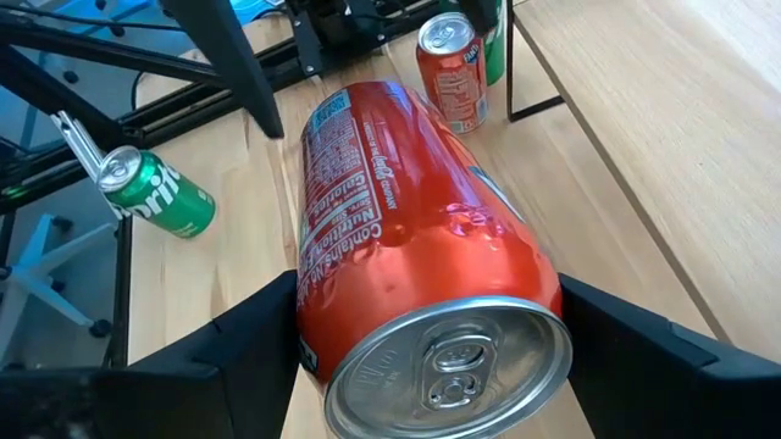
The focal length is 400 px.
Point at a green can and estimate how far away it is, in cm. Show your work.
Location: (148, 190)
Opposite edges: (139, 214), (173, 168)
Apparent span = sqrt((173 - 139)**2 + (214 - 168)**2) = 57 px
Actual span ~ 6.1 cm
Depth = focal length * actual span / apparent span = 400 * 6.1 / 57 = 42.8 cm
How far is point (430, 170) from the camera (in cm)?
9.3
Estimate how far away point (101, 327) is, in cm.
145.7
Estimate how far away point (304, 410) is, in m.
0.377
